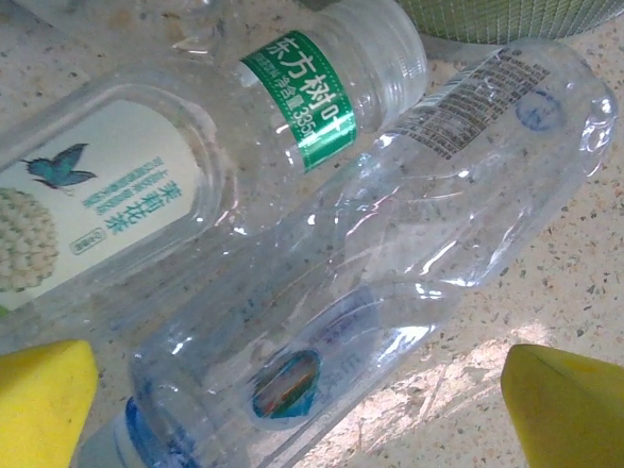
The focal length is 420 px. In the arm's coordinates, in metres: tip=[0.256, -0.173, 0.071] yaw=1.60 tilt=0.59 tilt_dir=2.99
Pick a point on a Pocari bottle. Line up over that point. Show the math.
Pocari bottle: pixel (137, 5)
Spot straight below the gripper: (279, 322)
Offset right in the picture ≈ -0.055 m
Offset up in the picture ≈ 0.119 m
Picture right, in the arm's axes = (cos(yaw), sin(yaw)) = (cos(1.60), sin(1.60)) = (-0.029, 1.000)
Picture up, in the arm's axes = (-sin(yaw), cos(yaw)) = (-1.000, -0.029)
Move = offset right × picture right + offset up × picture up = -0.055 × (-0.029, 1.000) + 0.119 × (-1.000, -0.029) = (-0.117, -0.058) m
New position = tip + move = (0.256, -0.173) + (-0.117, -0.058) = (0.139, -0.231) m
Length of the move = √((-0.117)² + (-0.058)²) = 0.131 m
Lined up before moving (within 0.02 m)? 0.131 ≥ 0.02, so no
